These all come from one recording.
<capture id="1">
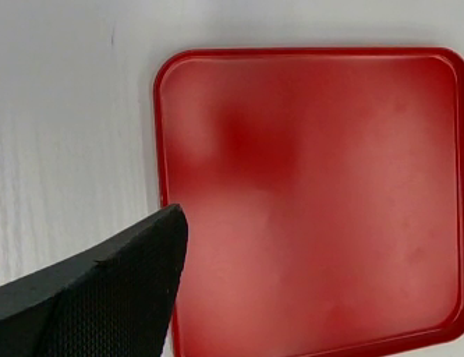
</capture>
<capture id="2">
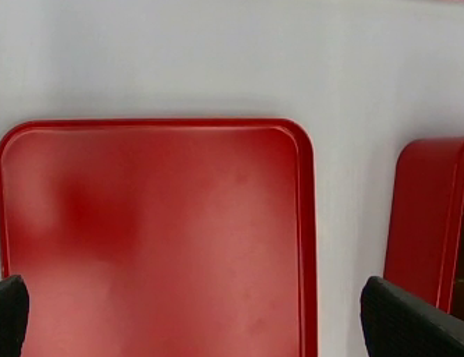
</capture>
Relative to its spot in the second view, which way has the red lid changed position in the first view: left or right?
right
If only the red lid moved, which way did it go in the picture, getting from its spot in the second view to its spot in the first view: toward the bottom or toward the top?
toward the top
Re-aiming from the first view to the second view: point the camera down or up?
up
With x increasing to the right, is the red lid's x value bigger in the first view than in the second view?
yes
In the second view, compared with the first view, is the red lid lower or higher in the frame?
lower
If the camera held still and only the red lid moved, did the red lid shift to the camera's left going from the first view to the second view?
yes
